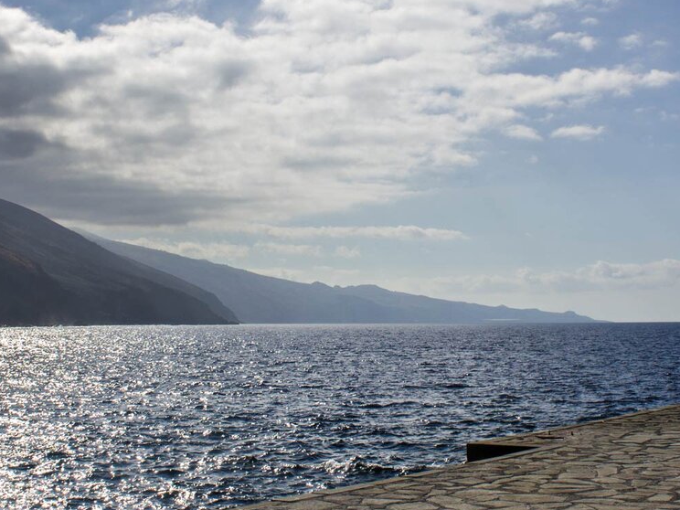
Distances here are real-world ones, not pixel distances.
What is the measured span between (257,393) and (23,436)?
17.3 metres

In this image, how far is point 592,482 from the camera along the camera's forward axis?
10.4 m

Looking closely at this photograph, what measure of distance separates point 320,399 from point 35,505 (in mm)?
23108

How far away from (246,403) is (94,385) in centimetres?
1818

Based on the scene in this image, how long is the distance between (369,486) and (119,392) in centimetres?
4181

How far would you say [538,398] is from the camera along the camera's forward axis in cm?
4003

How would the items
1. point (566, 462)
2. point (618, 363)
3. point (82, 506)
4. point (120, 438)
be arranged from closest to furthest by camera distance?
point (566, 462) < point (82, 506) < point (120, 438) < point (618, 363)

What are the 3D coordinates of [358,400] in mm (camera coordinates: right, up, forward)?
(913, -6945, 40820)

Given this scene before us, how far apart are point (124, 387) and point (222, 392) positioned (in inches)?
325

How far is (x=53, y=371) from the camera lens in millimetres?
69297

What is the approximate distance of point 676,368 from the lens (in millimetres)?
61935

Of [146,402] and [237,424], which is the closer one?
[237,424]

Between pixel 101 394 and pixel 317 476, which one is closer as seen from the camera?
pixel 317 476

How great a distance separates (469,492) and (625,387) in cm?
3866

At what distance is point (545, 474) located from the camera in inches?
430

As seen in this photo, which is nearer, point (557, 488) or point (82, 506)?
point (557, 488)

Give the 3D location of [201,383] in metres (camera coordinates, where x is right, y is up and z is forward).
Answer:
(-8.83, -8.24, 55.40)

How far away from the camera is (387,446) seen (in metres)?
25.8

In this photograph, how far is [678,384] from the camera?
157 ft

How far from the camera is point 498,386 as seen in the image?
47565 mm

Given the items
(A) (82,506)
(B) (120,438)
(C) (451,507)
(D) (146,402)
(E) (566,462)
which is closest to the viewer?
(C) (451,507)

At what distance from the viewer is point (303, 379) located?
187 feet

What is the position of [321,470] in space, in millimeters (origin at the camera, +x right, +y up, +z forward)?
(-466, -5511, 22008)
